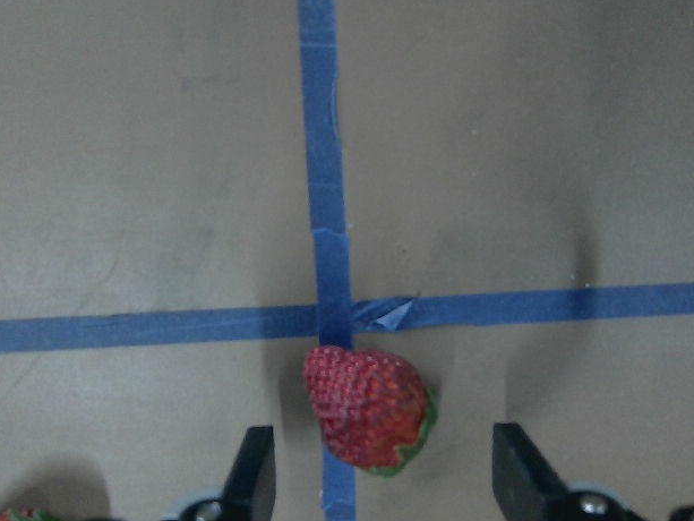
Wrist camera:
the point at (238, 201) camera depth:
14.8 centimetres
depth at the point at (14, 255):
14.8 centimetres
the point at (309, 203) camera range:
15.0 centimetres
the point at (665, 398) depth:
16.8 centimetres
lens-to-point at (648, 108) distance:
15.0 centimetres
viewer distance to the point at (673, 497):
17.6 centimetres
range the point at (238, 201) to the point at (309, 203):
2.0 centimetres
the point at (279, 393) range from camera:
16.1 centimetres
